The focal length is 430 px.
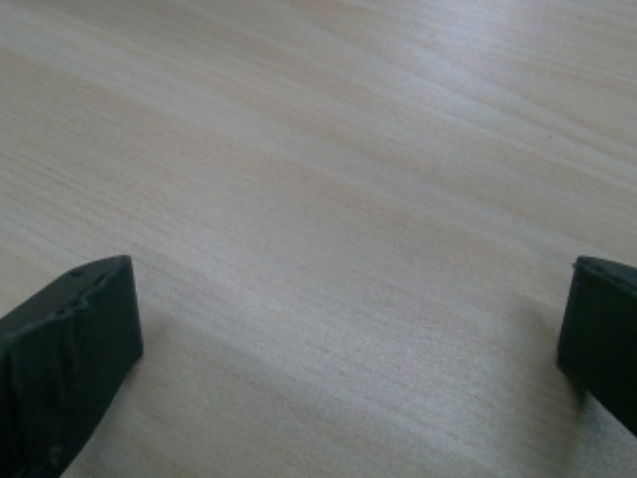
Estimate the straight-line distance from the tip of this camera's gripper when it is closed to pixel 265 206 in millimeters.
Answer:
25

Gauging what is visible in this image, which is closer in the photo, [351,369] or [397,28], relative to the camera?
[351,369]

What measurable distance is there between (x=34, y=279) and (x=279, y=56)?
0.316 ft

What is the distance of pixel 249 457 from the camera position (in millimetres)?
88

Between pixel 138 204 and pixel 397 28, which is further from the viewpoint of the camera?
pixel 397 28

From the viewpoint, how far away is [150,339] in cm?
9.8

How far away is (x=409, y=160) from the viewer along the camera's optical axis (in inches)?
4.79

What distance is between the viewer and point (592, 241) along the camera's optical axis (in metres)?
0.11

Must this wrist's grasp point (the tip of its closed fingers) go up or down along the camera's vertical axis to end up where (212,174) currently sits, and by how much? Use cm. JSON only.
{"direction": "up", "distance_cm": 2.4}

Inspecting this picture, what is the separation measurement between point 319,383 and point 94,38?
0.13 meters

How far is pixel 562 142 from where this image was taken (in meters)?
0.13

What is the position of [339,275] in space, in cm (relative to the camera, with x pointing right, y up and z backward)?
(0.5, -0.9, -10.6)

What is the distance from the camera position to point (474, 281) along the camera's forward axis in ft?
0.35

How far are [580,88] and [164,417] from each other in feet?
0.49

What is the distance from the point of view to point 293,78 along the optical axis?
13.5 centimetres

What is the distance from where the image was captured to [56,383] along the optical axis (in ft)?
0.20

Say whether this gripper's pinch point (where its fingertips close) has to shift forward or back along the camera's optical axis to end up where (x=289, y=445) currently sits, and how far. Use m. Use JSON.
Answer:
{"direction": "back", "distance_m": 0.023}

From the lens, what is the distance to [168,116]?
127mm

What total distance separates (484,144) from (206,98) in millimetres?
83

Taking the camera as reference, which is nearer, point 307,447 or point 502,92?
point 307,447

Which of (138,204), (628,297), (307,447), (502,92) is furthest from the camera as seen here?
(502,92)

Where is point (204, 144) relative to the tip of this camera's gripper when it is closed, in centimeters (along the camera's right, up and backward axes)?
(-3.9, 3.4, -1.0)

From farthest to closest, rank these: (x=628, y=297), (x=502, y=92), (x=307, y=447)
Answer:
(x=502, y=92) → (x=307, y=447) → (x=628, y=297)

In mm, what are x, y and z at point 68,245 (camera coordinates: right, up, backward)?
(-64, -2, -108)

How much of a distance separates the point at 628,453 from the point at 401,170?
0.266ft

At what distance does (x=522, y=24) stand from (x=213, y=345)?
144 millimetres

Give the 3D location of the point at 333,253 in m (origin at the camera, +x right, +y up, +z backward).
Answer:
(0.004, -0.004, -0.109)
